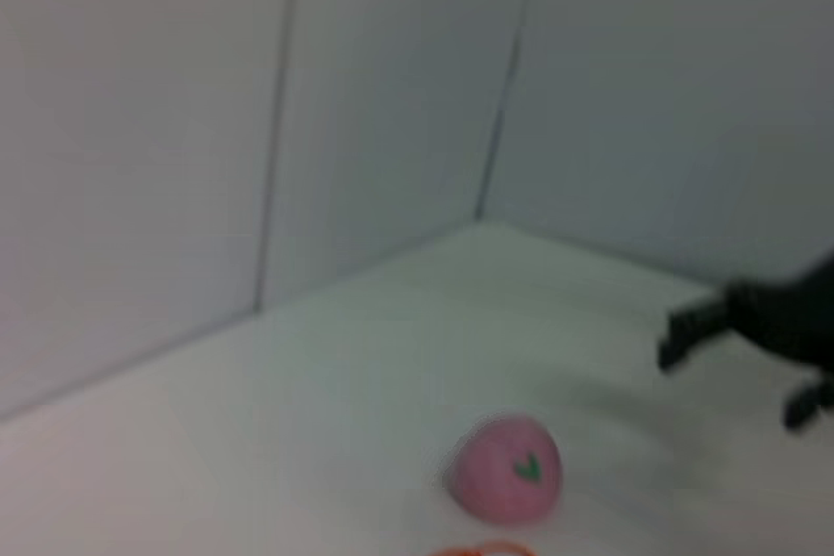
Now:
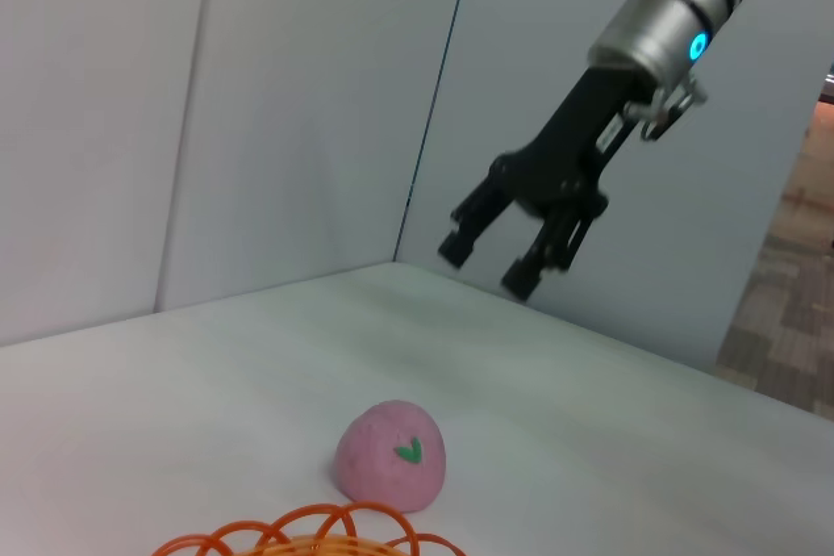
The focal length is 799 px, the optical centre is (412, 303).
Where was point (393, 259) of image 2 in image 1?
[477, 214]
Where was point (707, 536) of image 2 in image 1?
[829, 525]
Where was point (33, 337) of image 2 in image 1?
[149, 352]
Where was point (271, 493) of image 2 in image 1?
[395, 515]
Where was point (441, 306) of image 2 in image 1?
[531, 265]
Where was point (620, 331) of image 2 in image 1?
[718, 275]
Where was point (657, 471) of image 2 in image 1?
[772, 449]
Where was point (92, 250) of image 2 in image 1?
[195, 262]
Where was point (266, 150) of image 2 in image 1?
[348, 131]
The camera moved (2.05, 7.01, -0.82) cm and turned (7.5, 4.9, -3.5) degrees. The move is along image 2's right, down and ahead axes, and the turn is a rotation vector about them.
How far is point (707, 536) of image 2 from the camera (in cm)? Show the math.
Same point in image 1: (829, 525)
Lens distortion: small
Corrected for the turn = (829, 525) rotated by (-7.5, -4.9, 3.5) degrees = (746, 655)
Disparity in y = 655 - 536 = 119 px
Pixels from centre = 655 - 303 = 352 px
Depth = (focal length * move down - pixels from centre * move ahead) / disparity = (799 * 7.01 - 352 * (-0.82)) / 119 = (5600.99 - (-288.64)) / 119 = 5889.63 / 119 = 49.5 cm
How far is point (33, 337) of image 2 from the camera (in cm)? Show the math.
Same point in image 1: (149, 352)
Lens distortion: small
Corrected for the turn = (149, 352) rotated by (-7.5, -4.9, 3.5) degrees = (60, 443)
Disparity in y = 443 - 337 = 106 px
Pixels from centre = 443 - 303 = 140 px
Depth = (focal length * move down - pixels from centre * move ahead) / disparity = (799 * 7.01 - 140 * (-0.82)) / 106 = (5600.99 - (-114.8)) / 106 = 5715.79 / 106 = 53.9 cm
